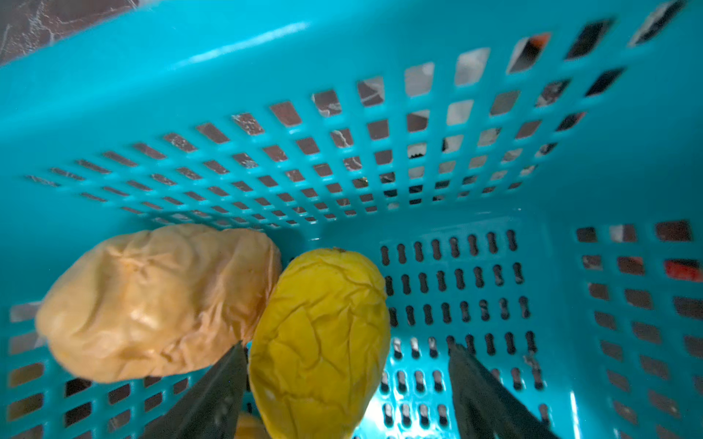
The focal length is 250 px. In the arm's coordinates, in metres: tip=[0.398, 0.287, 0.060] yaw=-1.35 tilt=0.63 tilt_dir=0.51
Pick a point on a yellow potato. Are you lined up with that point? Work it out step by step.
Yellow potato: at (323, 334)
Spot straight below the gripper: (347, 357)
Error right in the picture ≈ -0.008 m
Error up in the picture ≈ 0.010 m
Picture right, in the arm's axes = (cos(yaw), sin(yaw)) = (cos(-1.35), sin(-1.35)) = (0.219, -0.976)
Picture up, in the arm's axes = (-sin(yaw), cos(yaw)) = (0.976, 0.219)
Move = error right × picture right + error up × picture up = -0.008 × (0.219, -0.976) + 0.010 × (0.976, 0.219) = (0.008, 0.010) m
Goal = tip + move = (0.398, 0.287) + (0.008, 0.010) = (0.406, 0.297) m
Distance to move = √(0.008² + 0.010²) = 0.013 m
Lined up (within 0.02 m)? 0.013 < 0.02, so yes
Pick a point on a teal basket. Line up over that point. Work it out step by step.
Teal basket: at (342, 57)
Spot straight below the gripper: (347, 357)
Error right in the picture ≈ 0.011 m (measured parallel to the ground, though from here the point appears left of the landing spot)
Error up in the picture ≈ 0.071 m
Picture right, in the arm's axes = (cos(yaw), sin(yaw)) = (cos(-1.35), sin(-1.35)) = (0.219, -0.976)
Picture up, in the arm's axes = (-sin(yaw), cos(yaw)) = (0.976, 0.219)
Move = error right × picture right + error up × picture up = 0.011 × (0.219, -0.976) + 0.071 × (0.976, 0.219) = (0.072, 0.005) m
Goal = tip + move = (0.398, 0.287) + (0.072, 0.005) = (0.470, 0.292) m
Distance to move = √(0.072² + 0.005²) = 0.072 m
Lined up before moving (within 0.02 m)? 0.072 ≥ 0.02, so no
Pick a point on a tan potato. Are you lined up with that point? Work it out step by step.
Tan potato: at (152, 300)
Spot straight below the gripper: (347, 357)
Error right in the picture ≈ -0.063 m
Error up in the picture ≈ 0.022 m
Picture right, in the arm's axes = (cos(yaw), sin(yaw)) = (cos(-1.35), sin(-1.35)) = (0.219, -0.976)
Picture up, in the arm's axes = (-sin(yaw), cos(yaw)) = (0.976, 0.219)
Move = error right × picture right + error up × picture up = -0.063 × (0.219, -0.976) + 0.022 × (0.976, 0.219) = (0.008, 0.066) m
Goal = tip + move = (0.398, 0.287) + (0.008, 0.066) = (0.406, 0.353) m
Distance to move = √(0.008² + 0.066²) = 0.066 m
Lined up (within 0.02 m)? 0.066 ≥ 0.02, so no
